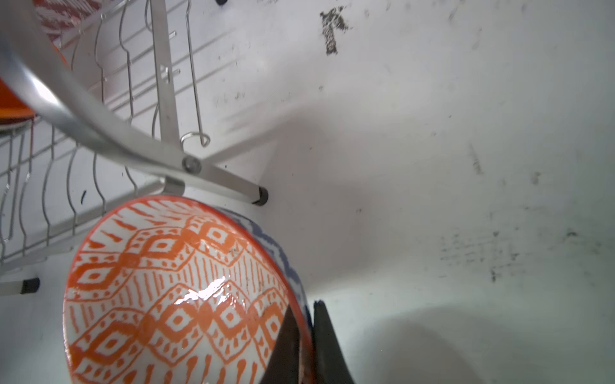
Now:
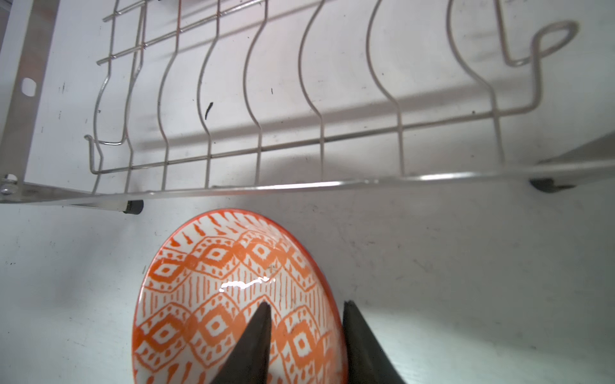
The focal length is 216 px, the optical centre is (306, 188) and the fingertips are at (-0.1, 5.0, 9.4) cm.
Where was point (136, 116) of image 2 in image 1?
[28, 214]
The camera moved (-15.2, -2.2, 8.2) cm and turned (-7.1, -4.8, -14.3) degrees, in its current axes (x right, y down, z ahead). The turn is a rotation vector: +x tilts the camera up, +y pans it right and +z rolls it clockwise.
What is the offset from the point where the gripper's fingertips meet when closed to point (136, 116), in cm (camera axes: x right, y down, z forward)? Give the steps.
In image 1: (28, 214)
Lens distortion: small
Without the rotation = (28, 214) rotated by (7.1, 4.8, 14.3) degrees = (74, 125)
Disparity in x = 74 − 136 = -62 px
Pixels from centre = 74 − 306 = -232 px
Depth = (focal length × move right − pixels from centre × move ahead) / disparity = (216 × (-15.2) − (-232) × 8.2) / (-62) = (-3283.2 − (-1902.4)) / (-62) = -1380.8 / (-62) = 22.3 cm
Right of the camera ≈ -17.6 cm
Down from the camera ≈ -7.0 cm
From the fingertips = (right, down, depth) − fingertips = (-17.6, -7.0, 22.3) − (-0.1, 5.0, 9.4) = (-17.5, -12.0, 12.9) cm
Between the fingers? no
